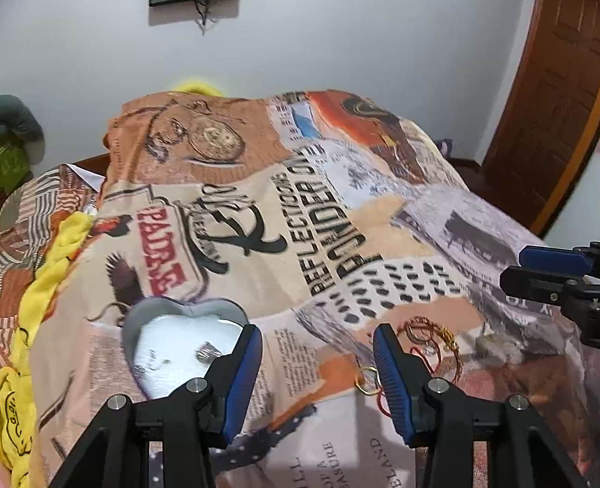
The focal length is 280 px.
Q1. From where this photo was taken, how far away is point (222,28)? Tell me briefly.
A1. Its depth is about 98.6 centimeters.

Q2. Measure point (222,28) to point (245,199), straight line. Tell me briefly.
A2. About 115.8 centimeters.

Q3. Give the depth of point (512,222) relative to the camera. Tell me briefly.
A3. It's 36.3 centimeters away.

Q4. Judging from the image, how far is point (512,222) from point (376,84)? Tell me briefly.
A4. The distance is about 135.1 centimeters.

Q5. How far back from the lens is point (502,371)? Tell me briefly.
A5. About 15.4 centimeters from the camera.

Q6. From the camera, how far is point (231,468)? Tell me briefly.
A6. Roughly 13.6 centimeters from the viewpoint.

